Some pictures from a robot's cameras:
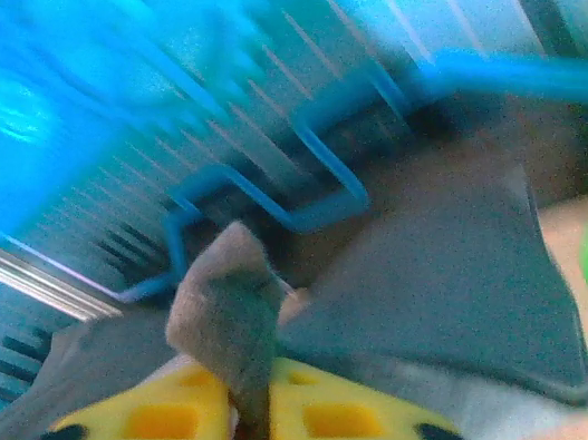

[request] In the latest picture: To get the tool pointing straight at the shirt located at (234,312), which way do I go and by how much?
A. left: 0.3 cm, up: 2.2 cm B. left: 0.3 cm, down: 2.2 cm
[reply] A.
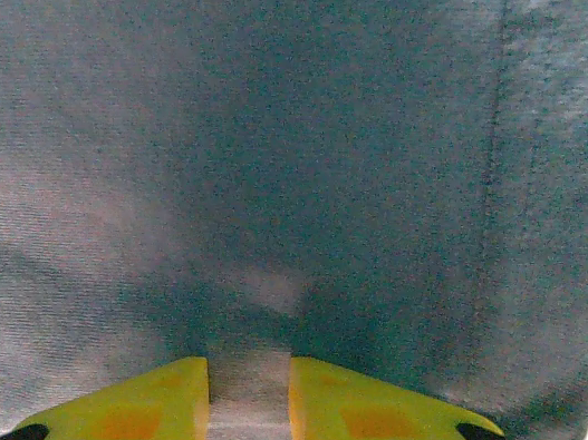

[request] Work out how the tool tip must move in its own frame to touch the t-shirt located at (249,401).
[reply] right: 0.0 cm, down: 1.4 cm, forward: 0.6 cm
